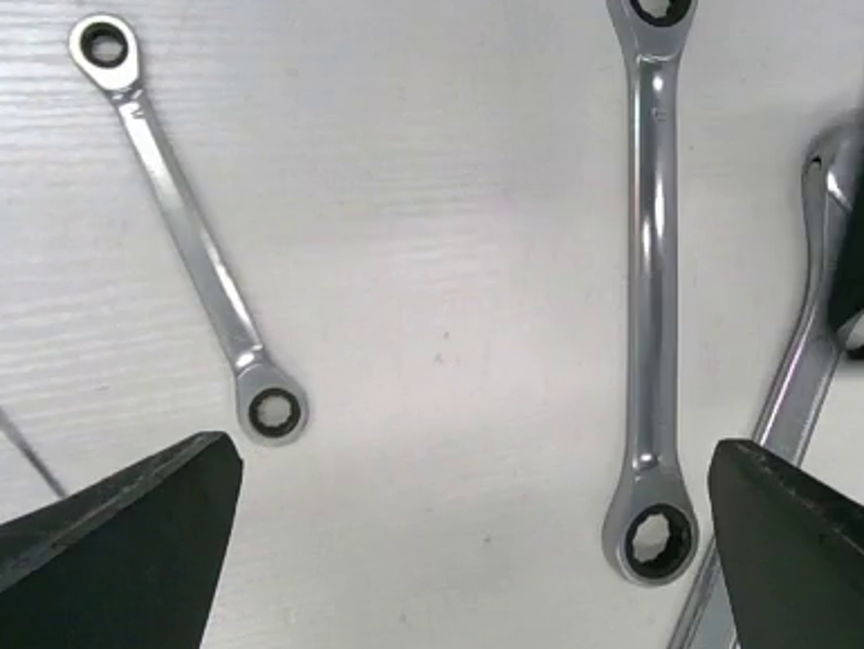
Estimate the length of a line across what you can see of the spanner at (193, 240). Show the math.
True span ≈ 13.8 cm
Opposite edges: (89, 19), (288, 441)
Span in the image = sqrt((288 - 89)^2 + (441 - 19)^2) = 467 px
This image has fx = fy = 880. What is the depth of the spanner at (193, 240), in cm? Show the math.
Depth = focal length * true span / span in the image = 880 * 13.8 / 467 = 26.0 cm
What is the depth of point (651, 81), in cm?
31.1
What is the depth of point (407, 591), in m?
0.30
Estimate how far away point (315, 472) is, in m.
0.29
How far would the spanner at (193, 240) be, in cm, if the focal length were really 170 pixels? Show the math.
Depth = focal length * true span / span in the image = 170 * 13.8 / 467 = 5.0 cm
